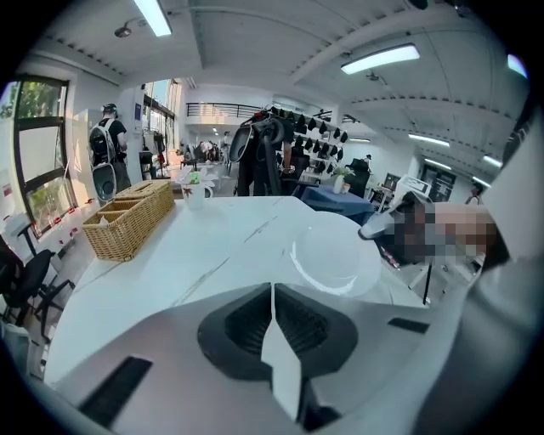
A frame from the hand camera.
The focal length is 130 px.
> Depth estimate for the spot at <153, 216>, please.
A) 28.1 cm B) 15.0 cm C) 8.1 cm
A
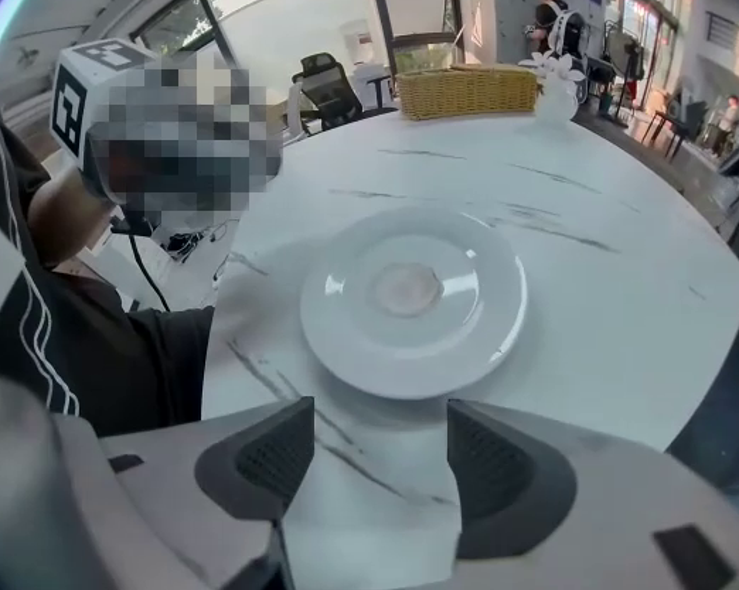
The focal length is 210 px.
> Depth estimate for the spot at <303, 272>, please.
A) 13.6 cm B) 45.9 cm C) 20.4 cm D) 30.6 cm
C
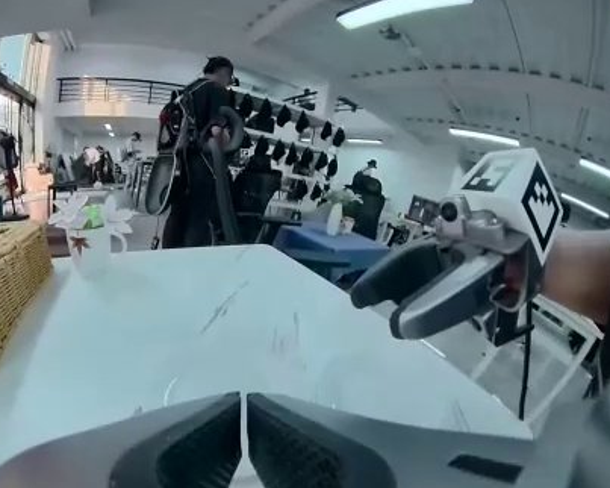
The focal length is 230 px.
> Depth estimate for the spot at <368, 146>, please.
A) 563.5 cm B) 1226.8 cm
A
